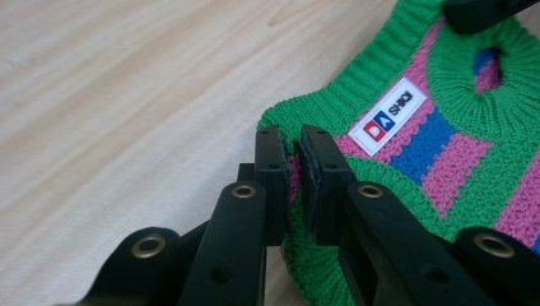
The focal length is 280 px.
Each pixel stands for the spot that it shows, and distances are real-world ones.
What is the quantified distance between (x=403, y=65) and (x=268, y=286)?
0.110 meters

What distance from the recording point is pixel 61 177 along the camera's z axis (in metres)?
0.124

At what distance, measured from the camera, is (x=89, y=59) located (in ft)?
0.495

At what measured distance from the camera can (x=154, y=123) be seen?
0.135m

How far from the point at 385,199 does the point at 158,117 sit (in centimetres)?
11.1

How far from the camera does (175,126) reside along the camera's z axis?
0.134 metres

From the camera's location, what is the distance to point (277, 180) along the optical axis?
79 millimetres

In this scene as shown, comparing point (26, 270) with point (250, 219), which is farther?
point (26, 270)

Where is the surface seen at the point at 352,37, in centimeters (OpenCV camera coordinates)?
(4.7, -6.6, 15.8)

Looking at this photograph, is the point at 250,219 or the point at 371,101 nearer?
the point at 250,219

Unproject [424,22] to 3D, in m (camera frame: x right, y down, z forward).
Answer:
(0.067, -0.057, 0.119)

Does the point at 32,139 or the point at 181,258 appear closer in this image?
the point at 181,258

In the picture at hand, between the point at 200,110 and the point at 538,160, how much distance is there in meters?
0.145

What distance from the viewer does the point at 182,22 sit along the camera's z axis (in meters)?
0.162

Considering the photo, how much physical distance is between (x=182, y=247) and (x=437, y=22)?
138 millimetres

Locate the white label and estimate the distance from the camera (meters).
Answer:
[387,115], 0.115 meters

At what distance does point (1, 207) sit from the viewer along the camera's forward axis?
0.118 metres

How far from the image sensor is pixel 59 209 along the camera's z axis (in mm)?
118
